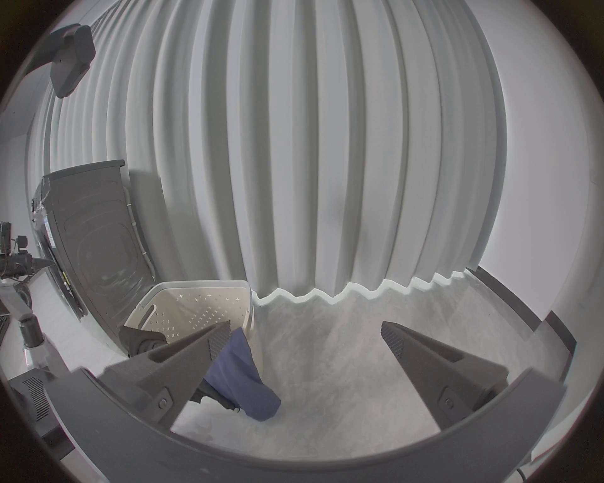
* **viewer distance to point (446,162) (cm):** 61.9
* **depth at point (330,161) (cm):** 65.1
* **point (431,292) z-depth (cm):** 87.0
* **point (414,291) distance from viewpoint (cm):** 89.6
